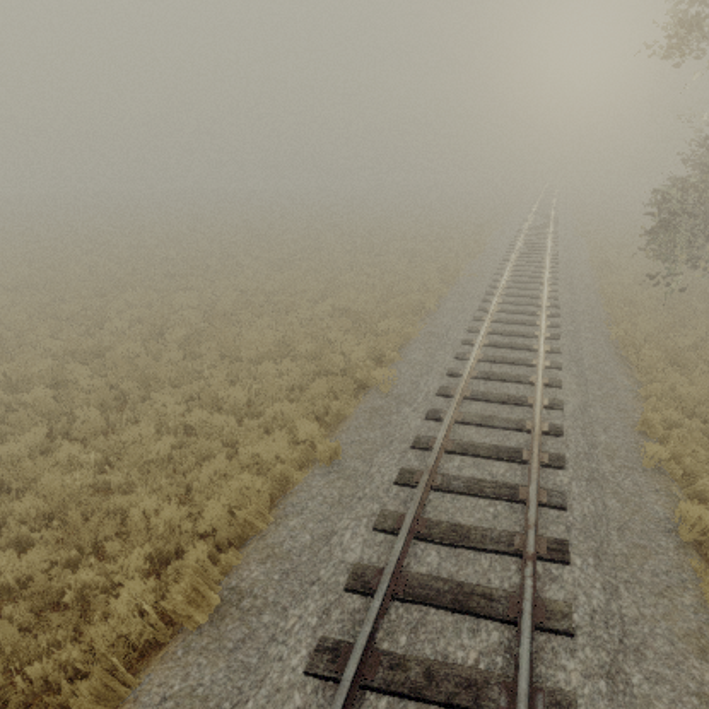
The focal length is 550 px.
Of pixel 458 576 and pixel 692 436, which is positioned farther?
pixel 692 436

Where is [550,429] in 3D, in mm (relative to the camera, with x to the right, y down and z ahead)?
(3513, 1327, 9426)

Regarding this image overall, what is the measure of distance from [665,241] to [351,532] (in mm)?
13908

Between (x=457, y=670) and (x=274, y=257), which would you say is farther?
(x=274, y=257)

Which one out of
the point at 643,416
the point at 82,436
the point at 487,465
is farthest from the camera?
the point at 82,436

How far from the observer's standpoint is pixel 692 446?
29.7ft

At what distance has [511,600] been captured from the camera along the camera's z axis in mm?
5889

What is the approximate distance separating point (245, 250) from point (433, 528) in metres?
22.9

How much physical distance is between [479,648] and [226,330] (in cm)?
1149

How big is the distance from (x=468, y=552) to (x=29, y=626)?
520 cm

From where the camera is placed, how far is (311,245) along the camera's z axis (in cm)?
2954

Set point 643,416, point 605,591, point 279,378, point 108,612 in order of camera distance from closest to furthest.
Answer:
point 605,591 → point 108,612 → point 643,416 → point 279,378

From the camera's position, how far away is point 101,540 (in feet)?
26.2

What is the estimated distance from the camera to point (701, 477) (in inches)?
339

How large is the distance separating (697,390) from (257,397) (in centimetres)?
967

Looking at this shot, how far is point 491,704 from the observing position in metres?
4.81

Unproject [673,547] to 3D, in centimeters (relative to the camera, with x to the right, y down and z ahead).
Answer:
(423, 255, 687)

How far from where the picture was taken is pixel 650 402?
36.2ft

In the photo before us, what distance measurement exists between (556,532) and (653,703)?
7.48ft

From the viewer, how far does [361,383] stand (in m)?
12.4

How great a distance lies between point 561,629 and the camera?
18.0ft

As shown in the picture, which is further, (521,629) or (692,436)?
(692,436)
